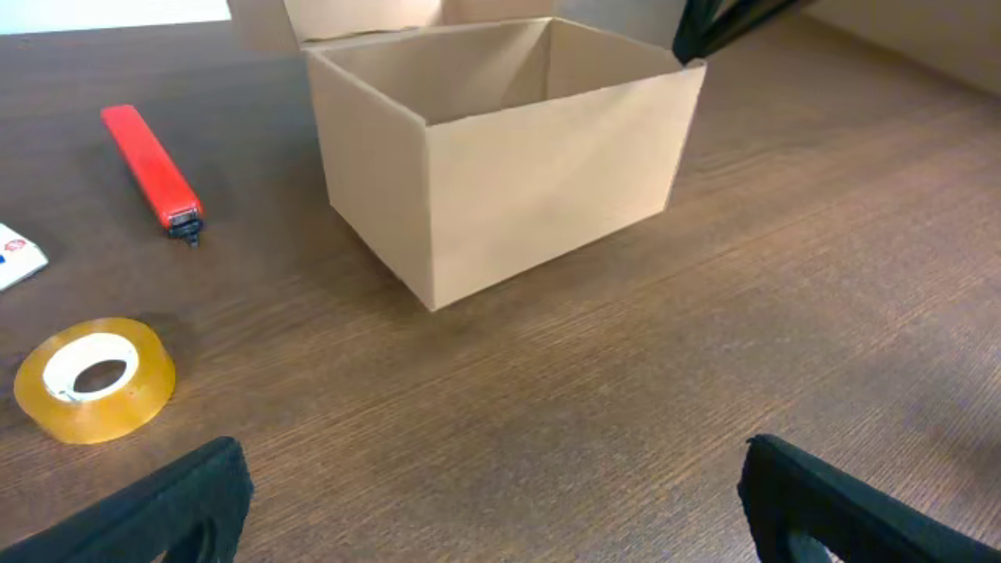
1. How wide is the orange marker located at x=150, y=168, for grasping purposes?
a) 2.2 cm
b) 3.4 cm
a)
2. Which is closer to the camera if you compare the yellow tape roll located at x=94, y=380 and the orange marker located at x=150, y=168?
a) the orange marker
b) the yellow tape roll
b)
